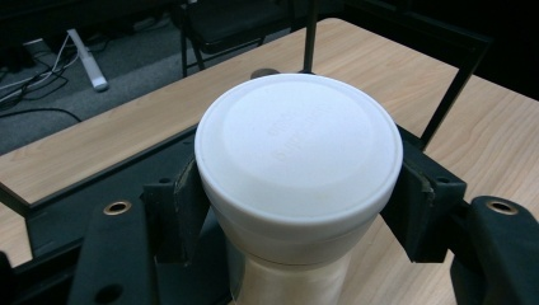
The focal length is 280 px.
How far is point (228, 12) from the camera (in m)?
1.153
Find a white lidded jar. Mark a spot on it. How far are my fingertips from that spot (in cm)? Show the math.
Where the fingertips would meet: at (292, 171), depth ~ 11.4 cm
White lidded jar: at (299, 167), depth ~ 7.2 cm
Forward = object depth - fingertip depth = 7.2 - 11.4 = -4.2 cm
Right of the fingertips ~ -0.2 cm
Down from the fingertips ~ -0.4 cm
Straight-line distance = sqrt(forward**2 + right**2 + down**2) = sqrt((-4.2)**2 + (-0.2)**2 + (-0.4)**2) = 4.2 cm
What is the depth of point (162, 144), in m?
0.304
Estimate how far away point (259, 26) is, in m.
1.100
